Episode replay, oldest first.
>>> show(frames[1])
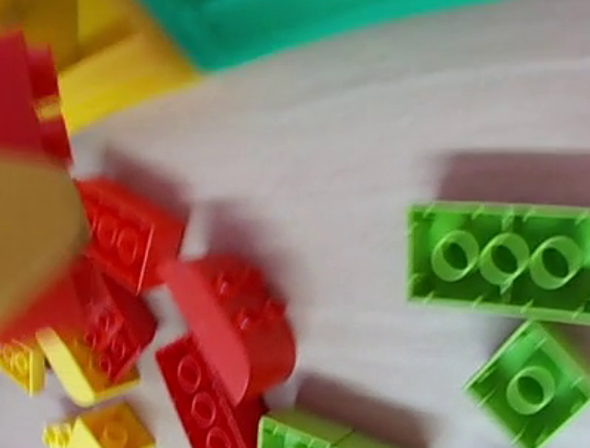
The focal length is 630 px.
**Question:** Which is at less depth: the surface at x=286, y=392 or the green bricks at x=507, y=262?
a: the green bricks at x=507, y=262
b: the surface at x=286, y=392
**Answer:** a

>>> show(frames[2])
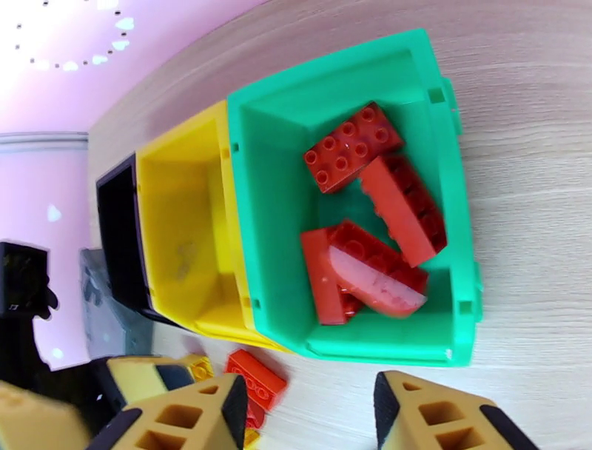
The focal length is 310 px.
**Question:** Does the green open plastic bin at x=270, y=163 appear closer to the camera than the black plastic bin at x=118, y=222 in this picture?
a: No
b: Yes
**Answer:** b

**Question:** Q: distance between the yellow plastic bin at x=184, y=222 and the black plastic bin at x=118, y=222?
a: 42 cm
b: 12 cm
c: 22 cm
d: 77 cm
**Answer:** b

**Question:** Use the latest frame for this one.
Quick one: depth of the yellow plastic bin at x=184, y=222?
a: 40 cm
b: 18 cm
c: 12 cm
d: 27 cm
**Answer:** d

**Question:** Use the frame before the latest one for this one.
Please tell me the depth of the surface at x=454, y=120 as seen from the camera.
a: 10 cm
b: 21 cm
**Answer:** b

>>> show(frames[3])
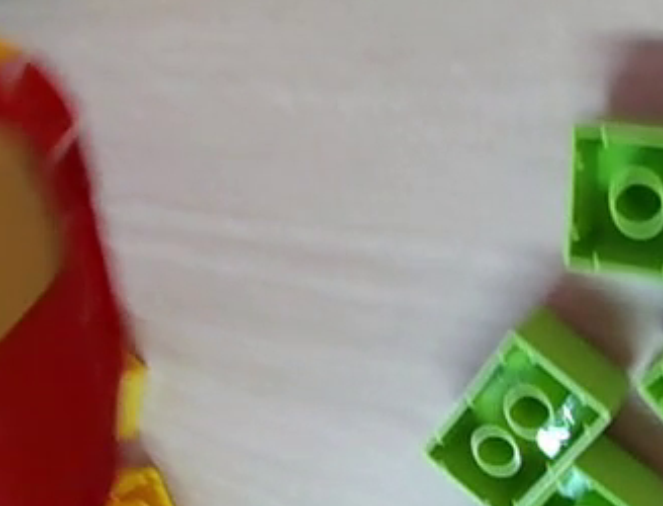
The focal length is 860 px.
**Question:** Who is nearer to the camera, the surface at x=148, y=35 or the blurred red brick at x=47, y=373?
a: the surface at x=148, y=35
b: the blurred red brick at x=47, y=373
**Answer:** b

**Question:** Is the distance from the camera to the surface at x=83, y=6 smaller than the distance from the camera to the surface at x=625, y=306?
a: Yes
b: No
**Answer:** b

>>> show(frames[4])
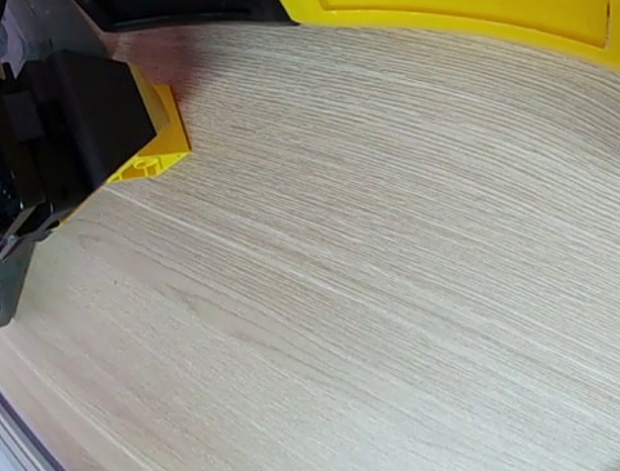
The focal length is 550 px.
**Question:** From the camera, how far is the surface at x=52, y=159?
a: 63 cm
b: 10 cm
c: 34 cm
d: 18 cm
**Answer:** d

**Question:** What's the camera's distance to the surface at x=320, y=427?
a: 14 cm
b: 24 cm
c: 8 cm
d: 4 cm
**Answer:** b

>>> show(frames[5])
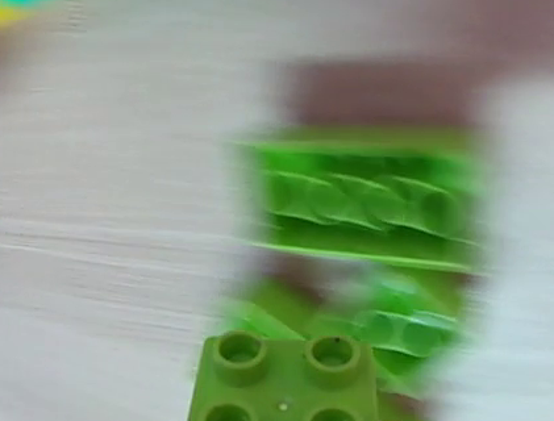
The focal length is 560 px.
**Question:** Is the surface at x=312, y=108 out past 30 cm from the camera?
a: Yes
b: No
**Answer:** b

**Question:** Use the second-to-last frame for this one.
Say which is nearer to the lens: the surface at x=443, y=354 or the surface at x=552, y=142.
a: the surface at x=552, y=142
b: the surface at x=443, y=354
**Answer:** a

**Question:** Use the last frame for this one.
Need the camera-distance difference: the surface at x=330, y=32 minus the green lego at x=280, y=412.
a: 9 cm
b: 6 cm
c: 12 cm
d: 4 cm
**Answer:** b

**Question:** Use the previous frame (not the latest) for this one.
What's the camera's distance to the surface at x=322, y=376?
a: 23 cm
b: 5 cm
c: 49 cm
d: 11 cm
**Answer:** a

